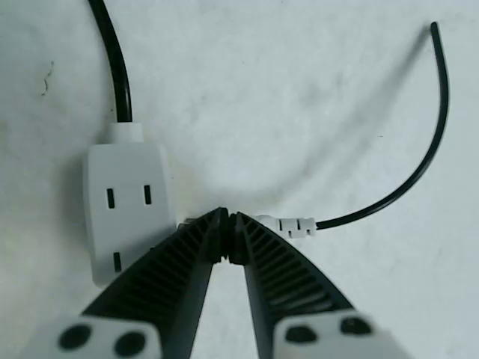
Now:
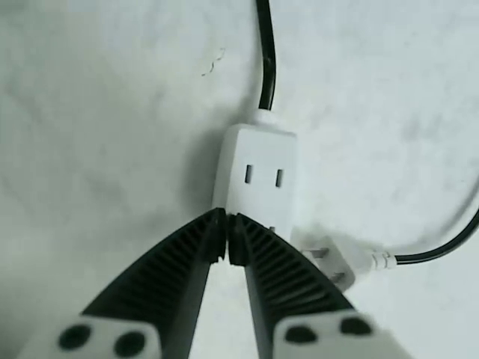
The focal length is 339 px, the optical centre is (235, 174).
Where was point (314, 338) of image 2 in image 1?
on the gripper
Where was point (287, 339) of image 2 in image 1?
on the gripper
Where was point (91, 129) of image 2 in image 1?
out of view
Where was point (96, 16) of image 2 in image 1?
out of view
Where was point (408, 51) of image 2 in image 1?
out of view
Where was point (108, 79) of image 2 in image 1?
out of view
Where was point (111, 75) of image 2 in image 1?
out of view
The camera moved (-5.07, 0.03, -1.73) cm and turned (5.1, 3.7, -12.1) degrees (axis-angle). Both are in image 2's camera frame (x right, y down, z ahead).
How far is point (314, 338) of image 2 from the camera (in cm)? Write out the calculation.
In image 1: it moves with the camera, so can't triangulate
Depth by eye ≈ 7.7 cm
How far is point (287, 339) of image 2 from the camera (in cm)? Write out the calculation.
In image 1: it moves with the camera, so can't triangulate
Depth by eye ≈ 7.6 cm
